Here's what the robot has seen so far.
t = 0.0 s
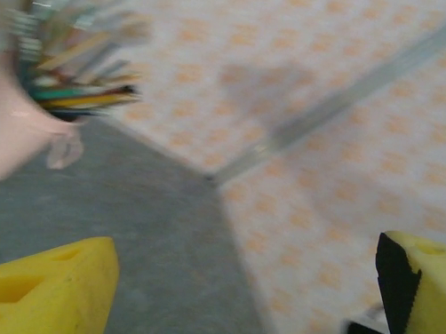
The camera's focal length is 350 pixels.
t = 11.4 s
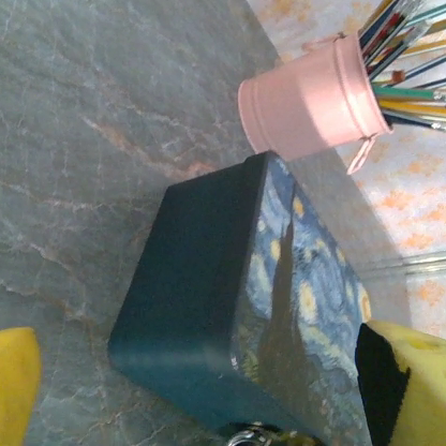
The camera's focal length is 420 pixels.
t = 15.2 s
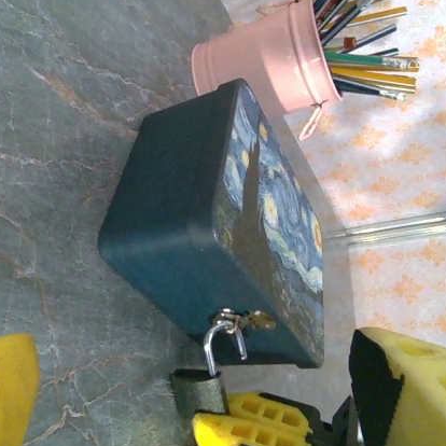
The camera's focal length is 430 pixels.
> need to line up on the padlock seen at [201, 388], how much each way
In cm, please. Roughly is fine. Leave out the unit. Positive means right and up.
0, -14
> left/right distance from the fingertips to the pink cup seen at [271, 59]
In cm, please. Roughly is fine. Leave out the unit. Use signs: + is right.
6
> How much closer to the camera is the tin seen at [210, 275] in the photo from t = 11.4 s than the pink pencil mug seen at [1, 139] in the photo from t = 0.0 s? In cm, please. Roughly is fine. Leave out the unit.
12
